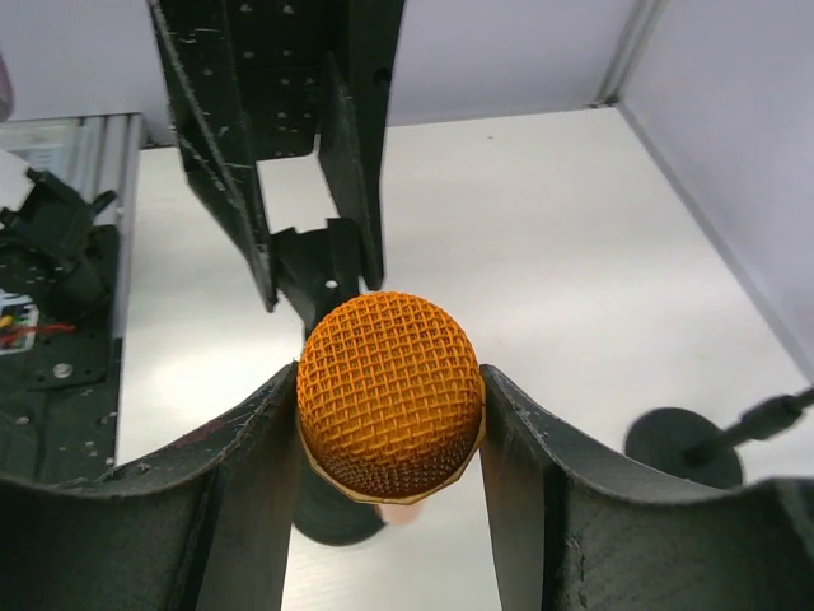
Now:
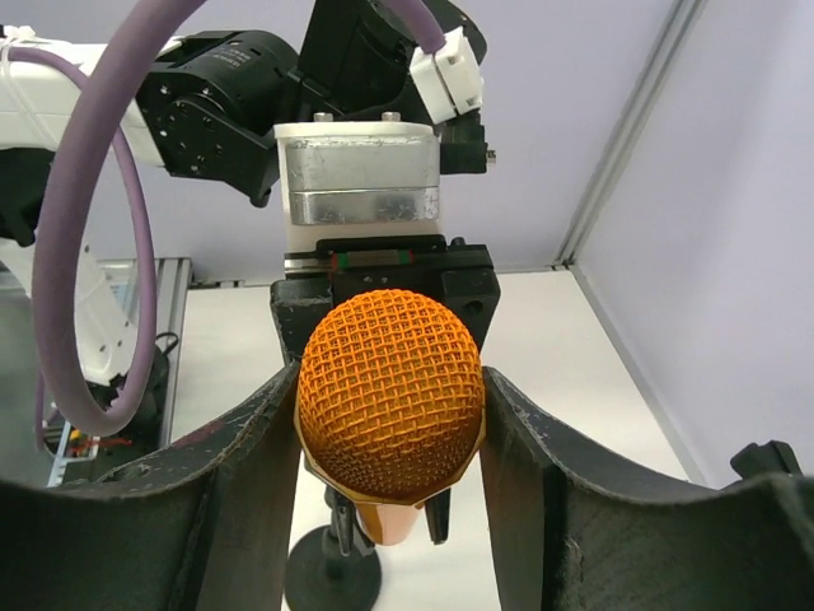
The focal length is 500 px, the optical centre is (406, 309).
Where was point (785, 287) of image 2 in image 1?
out of view
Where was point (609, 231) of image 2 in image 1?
[669, 45]
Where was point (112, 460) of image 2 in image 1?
[51, 351]
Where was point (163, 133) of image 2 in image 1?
moved
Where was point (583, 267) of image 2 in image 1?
[631, 106]
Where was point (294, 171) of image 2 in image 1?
moved
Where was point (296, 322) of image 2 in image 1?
moved
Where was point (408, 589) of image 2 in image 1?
hidden
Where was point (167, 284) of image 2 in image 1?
[113, 146]
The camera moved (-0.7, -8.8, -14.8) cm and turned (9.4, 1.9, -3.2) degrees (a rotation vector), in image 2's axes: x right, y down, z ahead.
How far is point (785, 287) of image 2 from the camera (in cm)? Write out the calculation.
Same point in image 1: out of view, so can't triangulate
Estimated depth ~ 59.5 cm
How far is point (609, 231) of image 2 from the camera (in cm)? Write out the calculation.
Same point in image 1: (669, 45)
Lens distortion: small
Without the rotation = (669, 45) rotated by (-9.4, -1.9, 3.2) degrees = (643, 159)
Parallax in y = 159 - 231 = -72 px
Pixels from centre = 159 - 309 = -150 px
Depth = (focal length * move down - pixels from centre * move ahead) / parallax = (500 * (-8.8) - (-150) * (-14.8)) / (-72) = (-4400 - 2220) / (-72) = -6620 / (-72) = 91.9 cm
